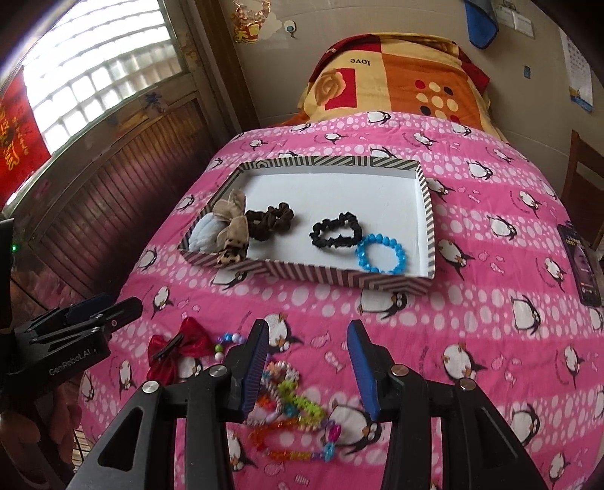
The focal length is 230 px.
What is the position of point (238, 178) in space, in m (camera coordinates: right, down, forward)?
(-0.125, -0.168, 0.408)

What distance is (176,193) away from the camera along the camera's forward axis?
572 millimetres

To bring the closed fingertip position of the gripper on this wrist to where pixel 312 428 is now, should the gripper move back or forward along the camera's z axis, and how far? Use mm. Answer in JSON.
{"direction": "forward", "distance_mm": 37}

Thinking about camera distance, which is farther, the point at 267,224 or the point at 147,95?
the point at 147,95

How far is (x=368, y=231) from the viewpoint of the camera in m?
0.29

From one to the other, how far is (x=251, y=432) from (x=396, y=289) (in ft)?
0.66

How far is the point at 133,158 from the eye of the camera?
40.2 centimetres

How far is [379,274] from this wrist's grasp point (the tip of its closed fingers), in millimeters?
110

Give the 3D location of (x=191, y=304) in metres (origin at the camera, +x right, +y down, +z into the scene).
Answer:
(-0.148, 0.049, 0.280)

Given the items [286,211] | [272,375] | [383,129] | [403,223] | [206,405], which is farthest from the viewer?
[383,129]

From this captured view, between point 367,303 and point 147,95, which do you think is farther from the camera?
point 147,95

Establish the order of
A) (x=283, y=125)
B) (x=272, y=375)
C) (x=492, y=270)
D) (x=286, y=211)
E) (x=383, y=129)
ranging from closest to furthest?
1. (x=272, y=375)
2. (x=492, y=270)
3. (x=286, y=211)
4. (x=383, y=129)
5. (x=283, y=125)

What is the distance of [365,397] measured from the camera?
7.3 cm

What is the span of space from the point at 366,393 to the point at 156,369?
25.4cm

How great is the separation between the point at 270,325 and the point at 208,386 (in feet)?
0.58

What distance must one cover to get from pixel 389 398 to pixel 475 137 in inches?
21.77

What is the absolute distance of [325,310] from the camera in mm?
239

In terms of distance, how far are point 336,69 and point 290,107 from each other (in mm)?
290

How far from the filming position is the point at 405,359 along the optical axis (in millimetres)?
191

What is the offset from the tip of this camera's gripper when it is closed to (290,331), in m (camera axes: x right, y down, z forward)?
(-0.015, 0.030, 0.104)

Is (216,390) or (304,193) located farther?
(304,193)

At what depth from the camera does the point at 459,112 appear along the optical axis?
1.235ft

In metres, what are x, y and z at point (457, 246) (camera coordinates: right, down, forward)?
(0.196, -0.026, 0.250)

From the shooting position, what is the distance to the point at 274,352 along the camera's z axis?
222 mm

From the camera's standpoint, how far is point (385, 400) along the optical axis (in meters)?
0.07

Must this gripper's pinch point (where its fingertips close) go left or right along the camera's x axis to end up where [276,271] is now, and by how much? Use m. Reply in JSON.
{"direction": "left", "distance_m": 0.032}

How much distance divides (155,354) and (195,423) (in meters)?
0.23
